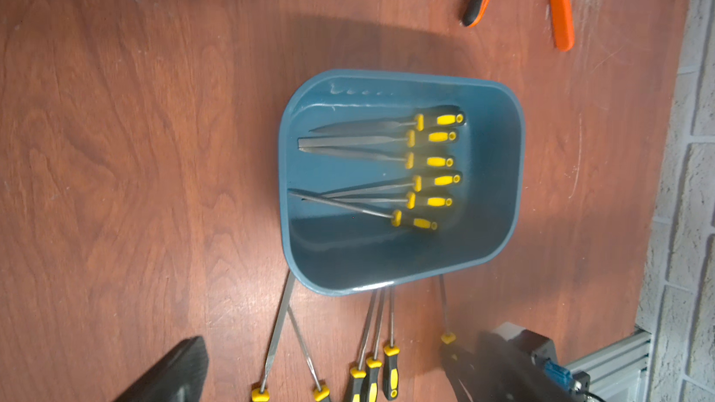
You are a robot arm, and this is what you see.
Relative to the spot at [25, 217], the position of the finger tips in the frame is lower.
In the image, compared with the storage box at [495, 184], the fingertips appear lower.
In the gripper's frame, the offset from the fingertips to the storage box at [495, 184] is 17 centimetres to the right, 6 centimetres down and 22 centimetres forward.
